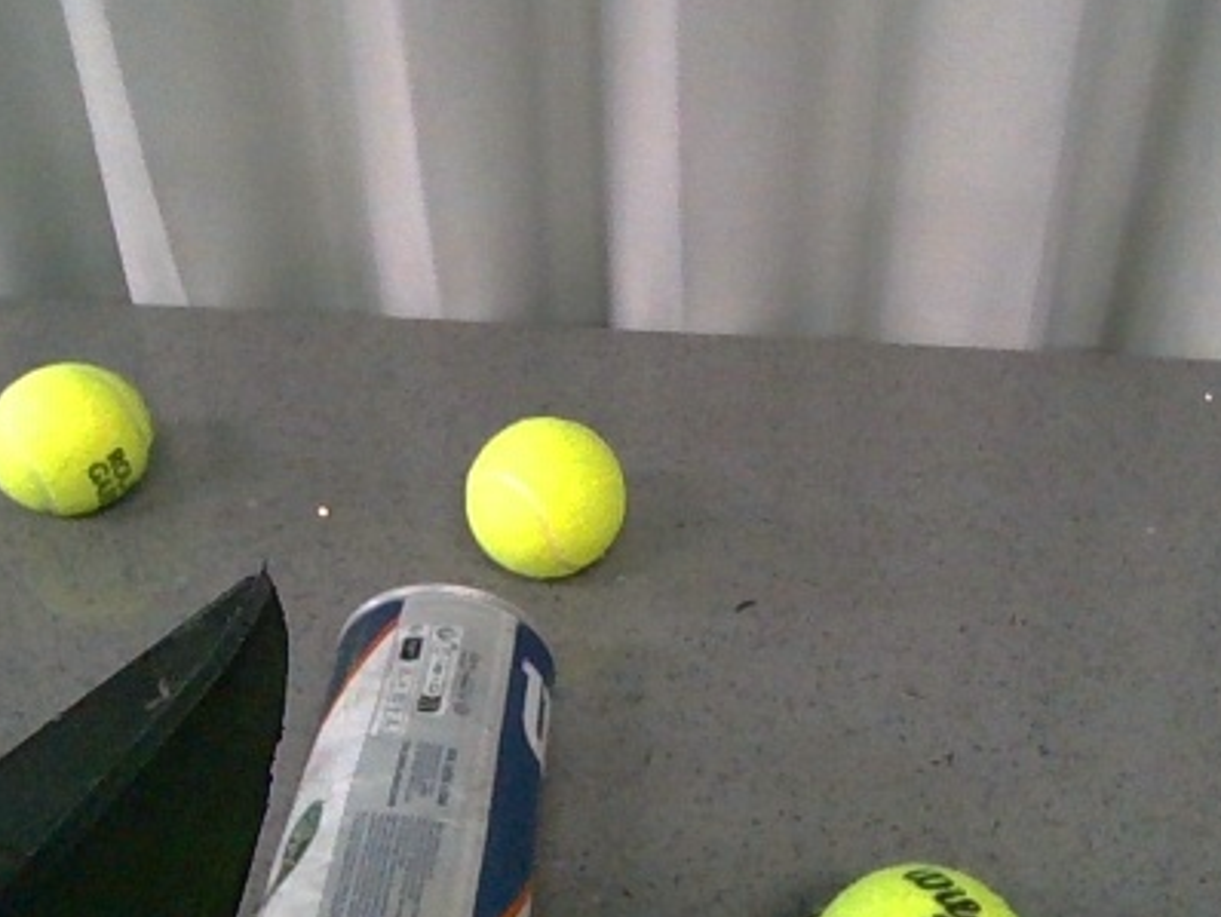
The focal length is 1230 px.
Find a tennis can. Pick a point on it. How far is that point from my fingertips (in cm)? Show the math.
Where the fingertips would meet: at (771, 620), depth ≈ 10.0 cm
Tennis can: at (409, 854), depth ≈ 33.3 cm
Ahead = object depth − fingertip depth = 33.3 − 10.0 = 23.3 cm
Right of the fingertips ≈ -8.1 cm
Down from the fingertips ≈ 11.6 cm
Total distance = √(ahead² + right² + down²) = √(23.3² + (-8.1)² + 11.6²) = 27.3 cm
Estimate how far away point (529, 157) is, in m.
0.709
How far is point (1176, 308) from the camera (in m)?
0.720
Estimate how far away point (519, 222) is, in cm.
72.8
